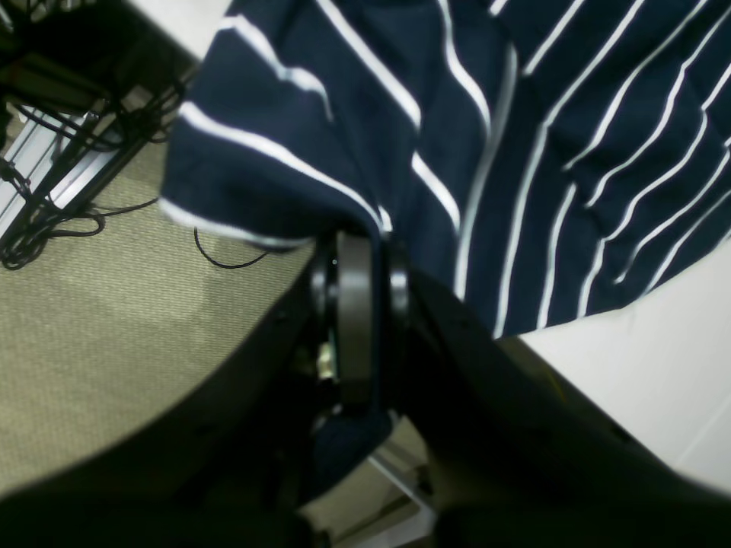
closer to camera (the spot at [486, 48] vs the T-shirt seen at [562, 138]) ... The spot at [486, 48]
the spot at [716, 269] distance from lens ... 27.1 cm
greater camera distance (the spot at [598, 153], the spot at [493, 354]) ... The spot at [598, 153]
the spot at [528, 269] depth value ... 18.9 cm
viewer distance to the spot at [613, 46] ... 17.2 cm
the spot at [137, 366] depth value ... 89.0 cm
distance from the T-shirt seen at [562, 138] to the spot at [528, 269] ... 5.8 cm
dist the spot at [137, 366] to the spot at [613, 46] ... 97.4 cm
